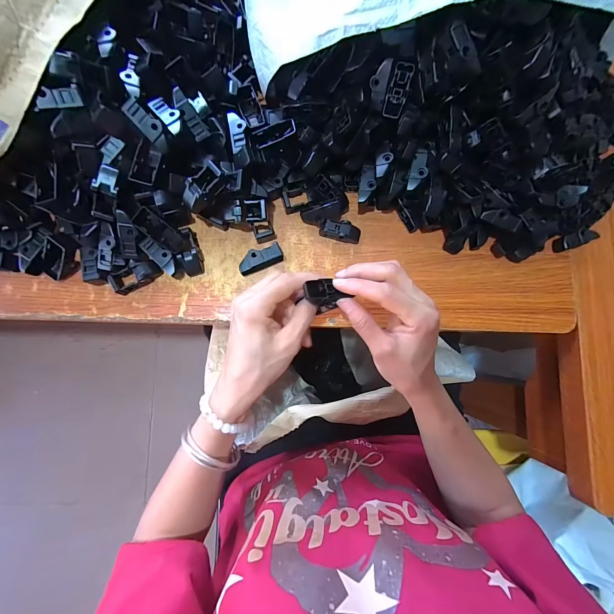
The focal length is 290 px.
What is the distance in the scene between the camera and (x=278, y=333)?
24.0 cm

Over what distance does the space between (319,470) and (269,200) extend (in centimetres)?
31.0

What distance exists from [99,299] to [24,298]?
0.077m

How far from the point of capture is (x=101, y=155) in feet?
0.933

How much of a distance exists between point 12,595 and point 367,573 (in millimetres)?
1272

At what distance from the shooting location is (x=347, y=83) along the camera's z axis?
0.292 metres

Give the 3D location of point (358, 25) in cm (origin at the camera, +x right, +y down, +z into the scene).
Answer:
(4.2, -23.3, 24.3)

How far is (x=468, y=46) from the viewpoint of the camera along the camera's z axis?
0.245 meters

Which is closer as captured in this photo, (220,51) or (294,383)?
(220,51)

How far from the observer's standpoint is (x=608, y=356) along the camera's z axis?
1.141ft

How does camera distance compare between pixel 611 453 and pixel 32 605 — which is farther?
pixel 32 605

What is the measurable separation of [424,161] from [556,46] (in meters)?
0.136

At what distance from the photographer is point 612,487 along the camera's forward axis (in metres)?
0.327

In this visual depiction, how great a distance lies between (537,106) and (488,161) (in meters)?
0.055

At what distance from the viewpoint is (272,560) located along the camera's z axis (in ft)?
0.704

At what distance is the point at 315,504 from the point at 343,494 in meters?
0.035

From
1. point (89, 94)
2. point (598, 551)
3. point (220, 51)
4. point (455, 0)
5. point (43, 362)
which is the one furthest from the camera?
point (43, 362)

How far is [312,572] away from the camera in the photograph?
0.204 meters

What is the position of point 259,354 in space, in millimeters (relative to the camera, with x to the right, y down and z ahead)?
(-38, 38, 232)

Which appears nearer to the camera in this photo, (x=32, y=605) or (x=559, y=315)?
(x=559, y=315)

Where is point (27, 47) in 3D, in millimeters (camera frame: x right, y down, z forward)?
(-231, -215, 243)

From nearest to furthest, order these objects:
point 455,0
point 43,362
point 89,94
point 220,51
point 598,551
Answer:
point 455,0
point 89,94
point 220,51
point 598,551
point 43,362

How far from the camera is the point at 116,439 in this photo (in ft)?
3.298
